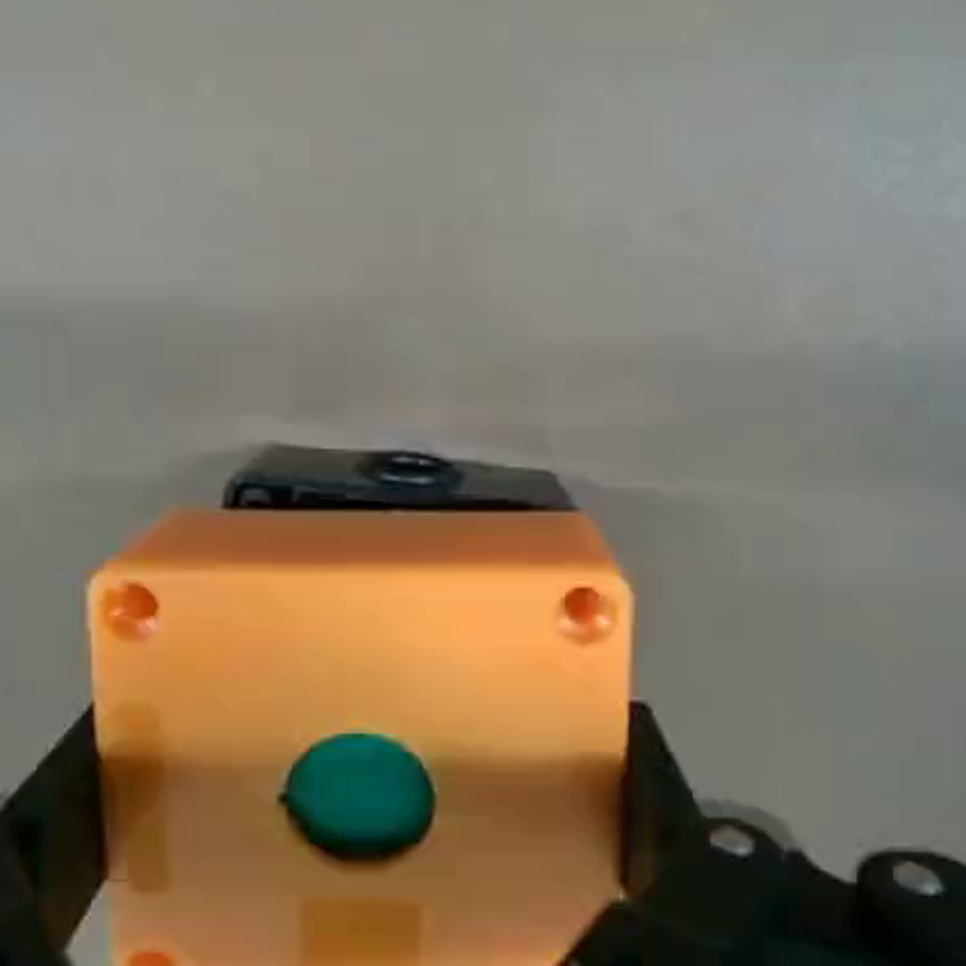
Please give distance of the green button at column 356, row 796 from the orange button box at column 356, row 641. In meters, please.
0.022 m.
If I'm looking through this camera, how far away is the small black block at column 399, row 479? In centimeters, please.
18.4 cm.
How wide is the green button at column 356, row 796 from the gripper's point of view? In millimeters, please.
22 mm.
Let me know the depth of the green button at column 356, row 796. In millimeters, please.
124 mm.
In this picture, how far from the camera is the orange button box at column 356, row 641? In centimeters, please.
12.2 cm.
